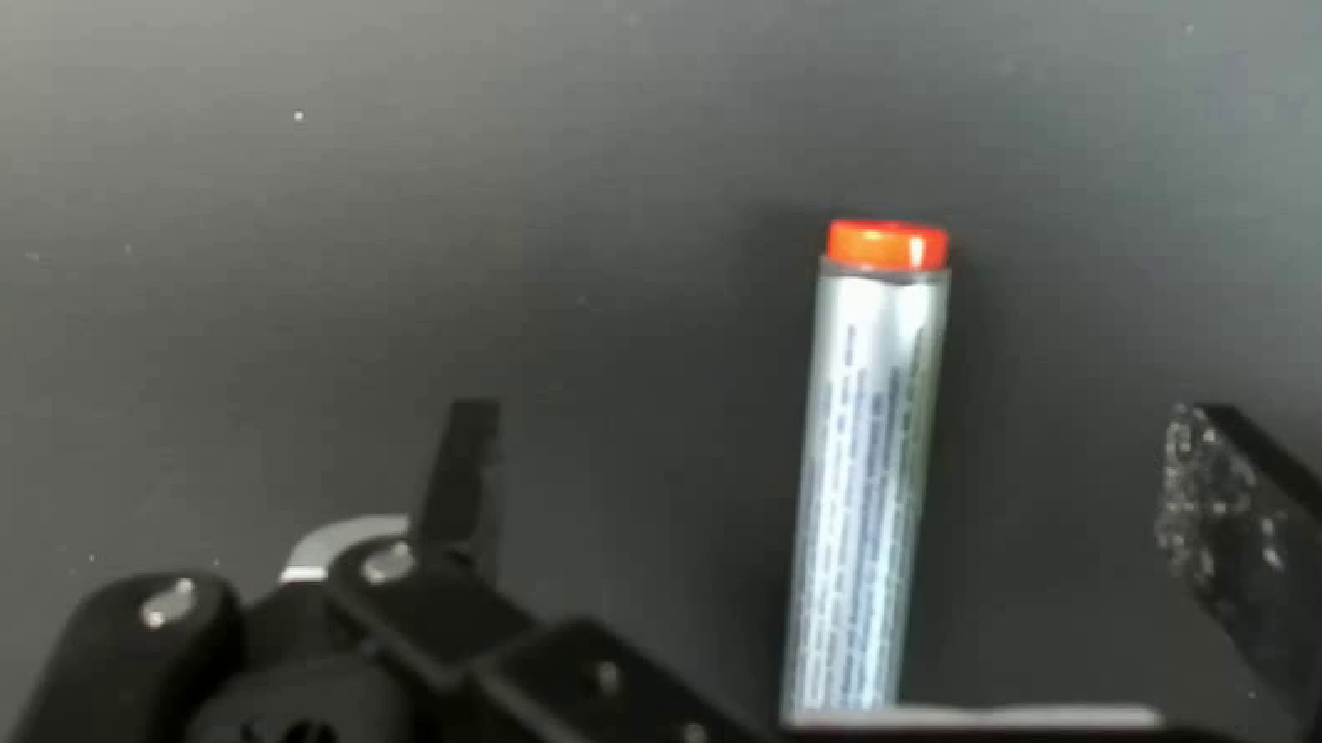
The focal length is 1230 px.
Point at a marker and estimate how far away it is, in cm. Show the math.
Position in the image: (867, 464)
Opposite edges: (802, 467), (928, 478)
Size in pixels = sqrt((928 - 802)**2 + (478 - 467)**2) = 126 px
Physical size ~ 1.8 cm
Distance from the camera = focal length * physical size / size in pixels = 1230 * 1.8 / 126 = 17.6 cm
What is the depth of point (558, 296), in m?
0.195
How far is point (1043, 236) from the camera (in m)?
0.191
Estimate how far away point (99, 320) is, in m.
0.198
